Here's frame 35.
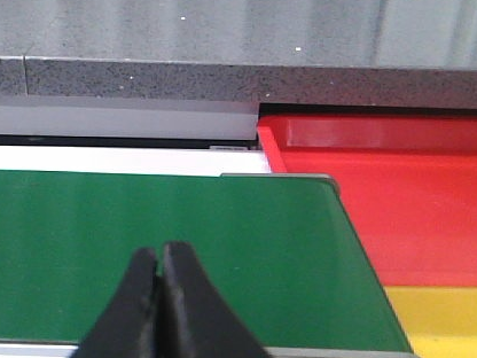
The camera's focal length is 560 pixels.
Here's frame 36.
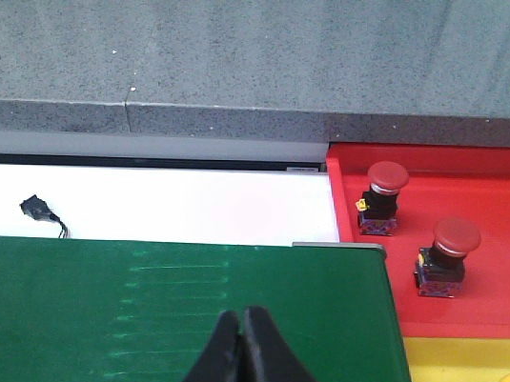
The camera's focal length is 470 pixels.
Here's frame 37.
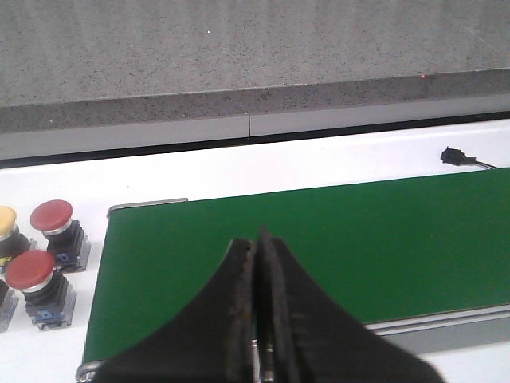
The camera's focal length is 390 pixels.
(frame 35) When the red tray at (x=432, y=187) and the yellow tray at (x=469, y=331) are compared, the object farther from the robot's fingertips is the red tray.
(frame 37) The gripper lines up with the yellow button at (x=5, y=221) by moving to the left.
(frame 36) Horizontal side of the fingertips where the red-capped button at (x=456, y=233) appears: right
